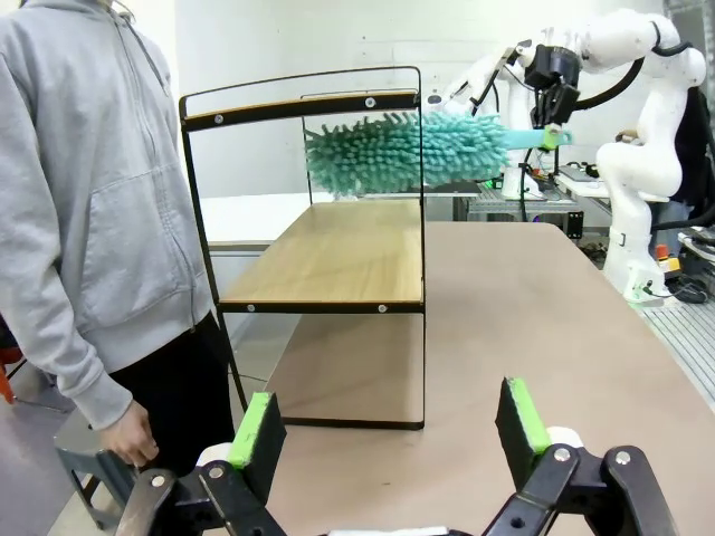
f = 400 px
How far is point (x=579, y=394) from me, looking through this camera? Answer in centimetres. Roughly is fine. 44 cm from the camera.
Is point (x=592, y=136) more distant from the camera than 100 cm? Yes.
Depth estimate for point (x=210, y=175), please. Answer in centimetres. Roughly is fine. 206 cm.
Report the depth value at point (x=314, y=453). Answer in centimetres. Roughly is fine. Around 40 cm.
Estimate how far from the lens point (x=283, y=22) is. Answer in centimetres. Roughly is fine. Maybe 295 cm.
